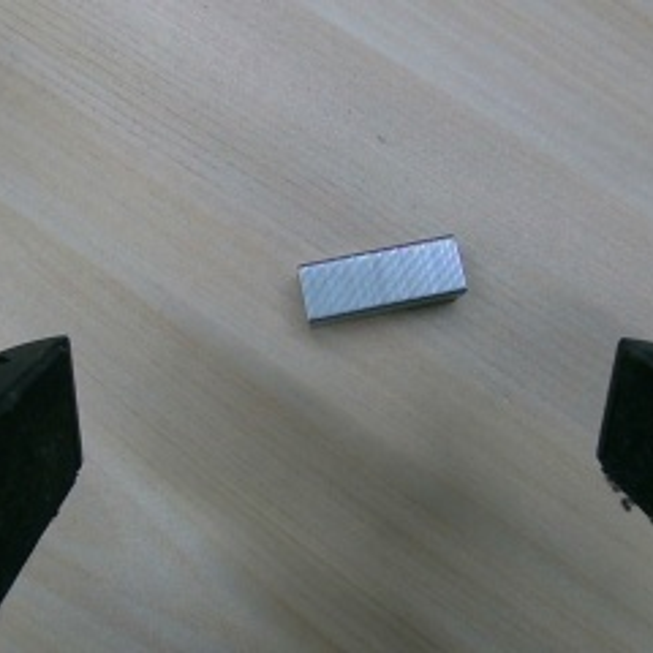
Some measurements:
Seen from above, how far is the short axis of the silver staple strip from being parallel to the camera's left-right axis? Roughly 78 degrees
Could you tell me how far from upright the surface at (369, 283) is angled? Roughly 89 degrees
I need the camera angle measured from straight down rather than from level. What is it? Roughly 7 degrees
